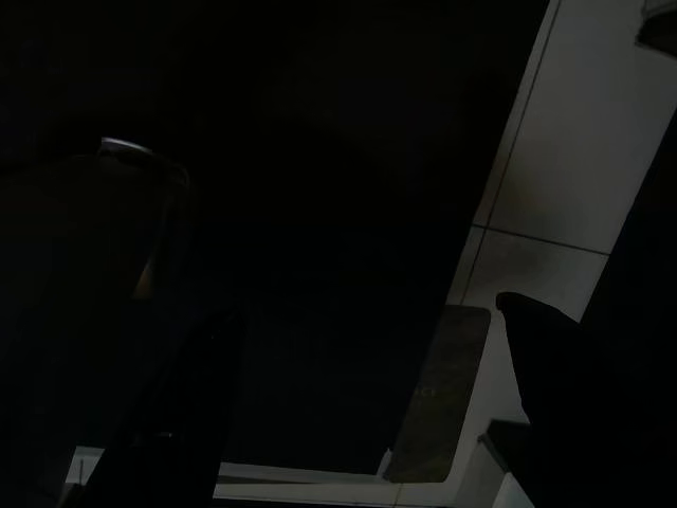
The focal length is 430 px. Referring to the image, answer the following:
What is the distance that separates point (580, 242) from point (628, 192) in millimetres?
96

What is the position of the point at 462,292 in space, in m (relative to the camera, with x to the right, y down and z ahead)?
(0.180, 0.069, 0.617)

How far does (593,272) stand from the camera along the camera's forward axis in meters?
0.644

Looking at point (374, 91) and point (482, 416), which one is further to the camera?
point (482, 416)

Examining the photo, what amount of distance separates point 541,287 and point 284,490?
1.677ft

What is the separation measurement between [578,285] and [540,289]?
6.3 cm

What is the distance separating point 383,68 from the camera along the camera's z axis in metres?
0.496

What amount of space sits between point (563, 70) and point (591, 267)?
0.291 metres

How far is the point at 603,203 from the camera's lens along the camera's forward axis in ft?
2.004

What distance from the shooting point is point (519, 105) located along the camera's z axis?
21.40 inches

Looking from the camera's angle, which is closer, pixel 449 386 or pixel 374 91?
pixel 374 91

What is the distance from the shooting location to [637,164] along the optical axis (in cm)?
59.8

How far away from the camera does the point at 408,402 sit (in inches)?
26.03

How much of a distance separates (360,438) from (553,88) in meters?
0.572

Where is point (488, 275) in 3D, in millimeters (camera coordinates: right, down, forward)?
(217, 45, 616)

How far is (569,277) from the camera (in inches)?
25.22

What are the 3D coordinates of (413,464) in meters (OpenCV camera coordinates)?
(0.123, 0.361, 0.696)

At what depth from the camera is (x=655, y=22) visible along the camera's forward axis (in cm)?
52.3

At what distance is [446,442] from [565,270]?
335 mm

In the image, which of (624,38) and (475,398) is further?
(475,398)

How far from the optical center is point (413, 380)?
25.57 inches
